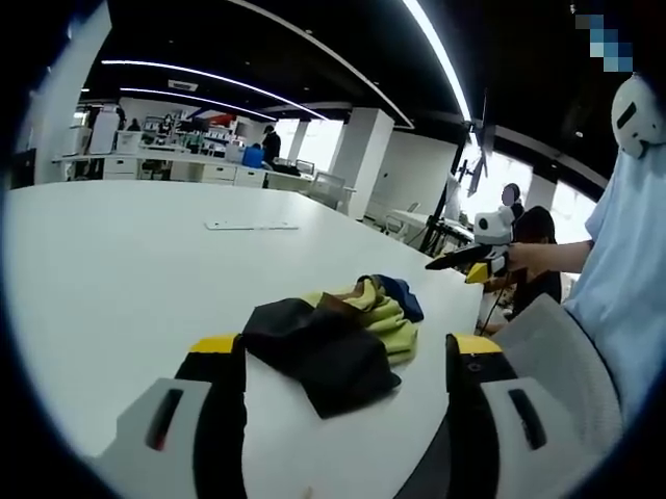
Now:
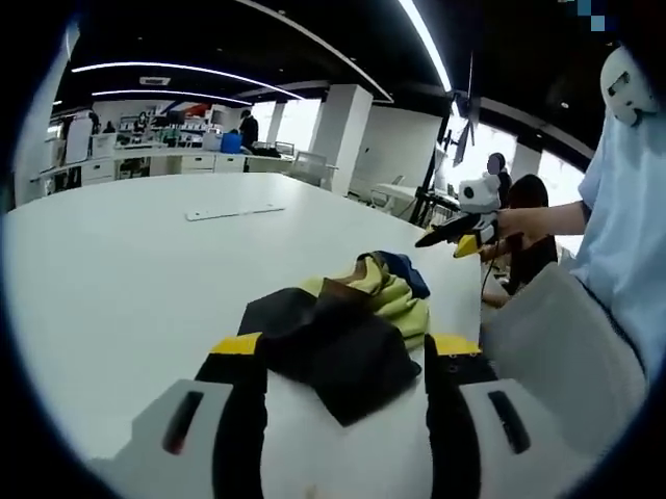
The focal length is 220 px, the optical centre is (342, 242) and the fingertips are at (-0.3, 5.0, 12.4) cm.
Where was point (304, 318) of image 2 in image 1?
[301, 323]
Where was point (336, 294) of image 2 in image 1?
[333, 307]
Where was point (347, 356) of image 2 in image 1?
[334, 361]
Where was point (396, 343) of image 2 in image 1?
[380, 358]
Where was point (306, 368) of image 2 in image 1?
[298, 369]
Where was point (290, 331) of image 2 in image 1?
[289, 333]
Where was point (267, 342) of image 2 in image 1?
[269, 340]
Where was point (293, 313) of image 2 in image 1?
[293, 318]
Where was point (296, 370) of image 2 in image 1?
[290, 369]
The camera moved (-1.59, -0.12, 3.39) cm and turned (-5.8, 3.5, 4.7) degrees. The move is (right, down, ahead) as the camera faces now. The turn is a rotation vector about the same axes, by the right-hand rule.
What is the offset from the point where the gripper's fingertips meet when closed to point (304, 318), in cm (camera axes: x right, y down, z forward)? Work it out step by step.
Same point in image 1: (301, 323)
Lens distortion: too large to triangulate
Depth by eye ~ 18.6 cm
Right of the camera ~ -3.4 cm
Down from the camera ~ 6.8 cm
Offset = (right, down, depth) - fingertips = (-3.4, 6.8, 18.6) - (-0.3, 5.0, 12.4) = (-3.1, 1.8, 6.2) cm
Would closing now pinch that exact spot? no
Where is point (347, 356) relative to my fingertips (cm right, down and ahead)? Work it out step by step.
Same point in image 1: (334, 361)
Lens distortion: too large to triangulate
Depth by eye ~ 17.8 cm
Right of the camera ~ 0.4 cm
Down from the camera ~ 10.2 cm
Offset = (right, down, depth) - fingertips = (0.4, 10.2, 17.8) - (-0.3, 5.0, 12.4) = (0.7, 5.2, 5.4) cm
Would closing now pinch that exact spot? no
